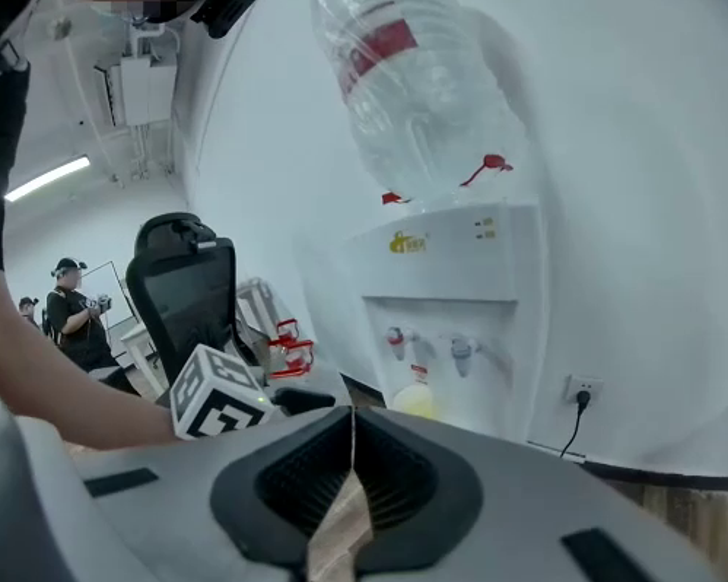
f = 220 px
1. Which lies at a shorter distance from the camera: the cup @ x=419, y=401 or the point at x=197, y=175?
the cup @ x=419, y=401
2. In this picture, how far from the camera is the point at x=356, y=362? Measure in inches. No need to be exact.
approximately 41 inches
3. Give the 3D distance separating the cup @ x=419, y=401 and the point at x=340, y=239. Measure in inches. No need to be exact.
approximately 23 inches
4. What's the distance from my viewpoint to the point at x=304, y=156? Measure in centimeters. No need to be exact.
approximately 74 centimeters
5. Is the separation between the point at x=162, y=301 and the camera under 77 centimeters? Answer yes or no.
yes
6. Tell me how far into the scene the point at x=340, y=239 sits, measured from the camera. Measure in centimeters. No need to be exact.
approximately 78 centimeters
